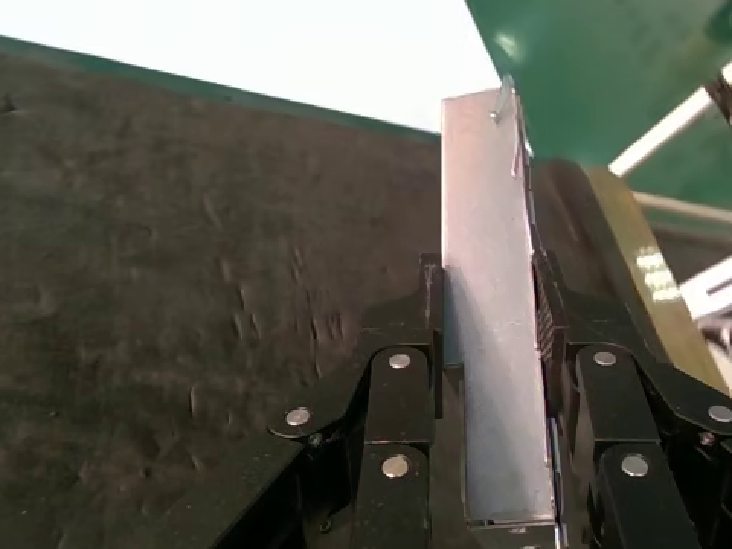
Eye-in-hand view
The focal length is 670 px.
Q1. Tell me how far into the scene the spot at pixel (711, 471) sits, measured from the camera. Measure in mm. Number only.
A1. 98

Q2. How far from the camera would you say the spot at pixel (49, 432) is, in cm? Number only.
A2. 16.8

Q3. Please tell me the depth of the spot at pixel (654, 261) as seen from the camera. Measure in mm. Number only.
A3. 360

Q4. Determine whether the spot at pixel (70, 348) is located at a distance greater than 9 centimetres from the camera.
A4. Yep.

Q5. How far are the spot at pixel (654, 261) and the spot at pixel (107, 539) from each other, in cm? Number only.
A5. 30.7

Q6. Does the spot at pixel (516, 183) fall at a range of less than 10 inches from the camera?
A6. Yep.

